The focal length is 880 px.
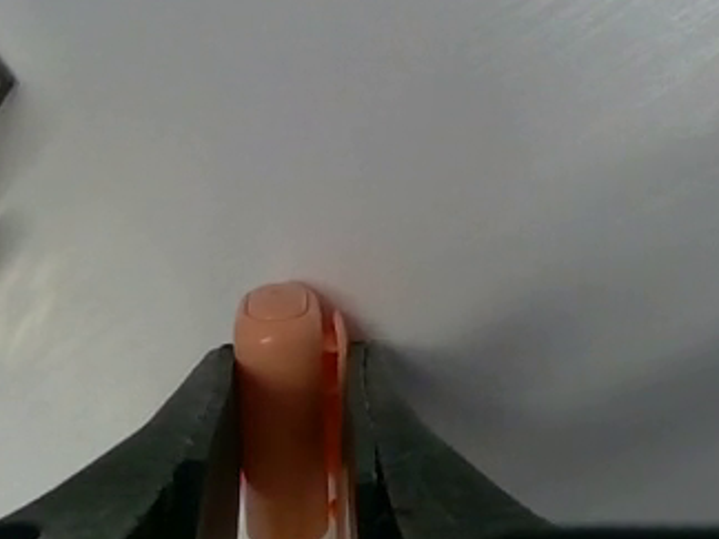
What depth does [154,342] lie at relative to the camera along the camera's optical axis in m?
0.172

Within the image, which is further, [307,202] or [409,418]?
[307,202]

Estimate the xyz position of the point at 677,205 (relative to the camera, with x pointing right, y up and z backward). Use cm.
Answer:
(4.5, 0.9, -12.6)

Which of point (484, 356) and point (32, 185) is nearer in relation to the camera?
point (484, 356)

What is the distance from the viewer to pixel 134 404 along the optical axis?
17.8cm

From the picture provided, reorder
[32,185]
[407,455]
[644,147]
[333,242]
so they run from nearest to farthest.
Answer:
[407,455]
[644,147]
[333,242]
[32,185]

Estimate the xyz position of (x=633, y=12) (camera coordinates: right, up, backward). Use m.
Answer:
(0.038, 0.036, -0.122)

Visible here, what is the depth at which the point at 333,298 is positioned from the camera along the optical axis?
152 millimetres

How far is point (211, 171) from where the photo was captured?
156 mm

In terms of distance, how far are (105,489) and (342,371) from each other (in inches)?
2.31

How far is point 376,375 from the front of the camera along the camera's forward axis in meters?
0.129

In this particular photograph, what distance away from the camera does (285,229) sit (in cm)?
15.3

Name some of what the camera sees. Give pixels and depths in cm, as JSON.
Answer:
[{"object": "small orange cap", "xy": [285, 413], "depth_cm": 13.8}]

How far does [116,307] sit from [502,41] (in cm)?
9.2

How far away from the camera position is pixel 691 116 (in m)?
0.122

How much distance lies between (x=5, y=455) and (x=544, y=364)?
0.128 meters

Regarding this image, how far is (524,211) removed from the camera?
135mm
